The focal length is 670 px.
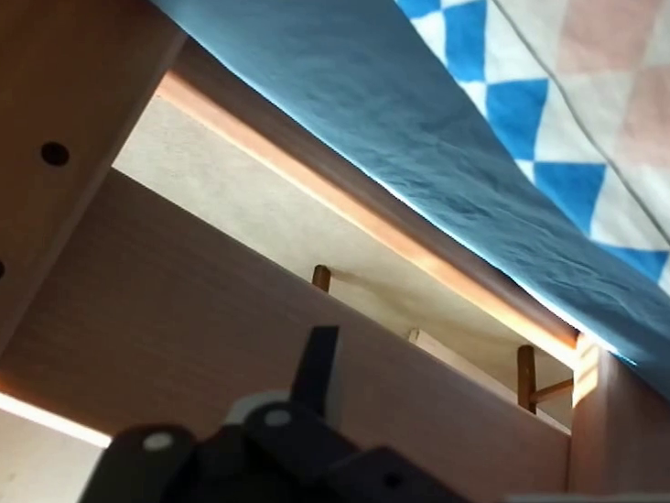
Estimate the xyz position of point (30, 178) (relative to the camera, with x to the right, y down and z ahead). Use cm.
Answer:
(-13.5, -3.3, 31.5)

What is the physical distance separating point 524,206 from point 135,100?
0.225 m

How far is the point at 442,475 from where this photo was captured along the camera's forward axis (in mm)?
452

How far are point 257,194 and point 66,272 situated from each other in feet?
3.944

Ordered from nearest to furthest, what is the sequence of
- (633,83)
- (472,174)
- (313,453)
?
(313,453) → (633,83) → (472,174)

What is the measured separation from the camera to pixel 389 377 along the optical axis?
1.485ft

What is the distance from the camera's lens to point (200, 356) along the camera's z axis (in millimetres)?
373

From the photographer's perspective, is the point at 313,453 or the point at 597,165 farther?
the point at 597,165

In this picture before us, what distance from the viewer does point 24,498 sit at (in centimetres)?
148.9

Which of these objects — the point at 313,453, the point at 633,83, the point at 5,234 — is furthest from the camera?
the point at 5,234

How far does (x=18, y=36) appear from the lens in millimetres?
325

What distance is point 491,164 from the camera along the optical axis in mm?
374

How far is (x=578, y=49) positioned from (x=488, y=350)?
1934mm

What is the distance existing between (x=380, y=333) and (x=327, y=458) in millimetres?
360

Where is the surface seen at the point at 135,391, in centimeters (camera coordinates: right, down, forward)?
(-9.9, 7.0, 34.8)

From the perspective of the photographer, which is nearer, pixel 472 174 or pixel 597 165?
pixel 597 165

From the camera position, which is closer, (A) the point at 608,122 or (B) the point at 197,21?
(A) the point at 608,122

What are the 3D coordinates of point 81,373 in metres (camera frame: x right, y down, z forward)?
(-0.120, 0.058, 0.333)

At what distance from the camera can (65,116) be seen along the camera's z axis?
12.97 inches

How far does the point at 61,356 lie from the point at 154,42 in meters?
0.164

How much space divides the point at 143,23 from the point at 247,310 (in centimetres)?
16.4

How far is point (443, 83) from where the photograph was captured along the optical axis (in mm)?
332

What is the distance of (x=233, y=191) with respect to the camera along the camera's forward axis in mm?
1535
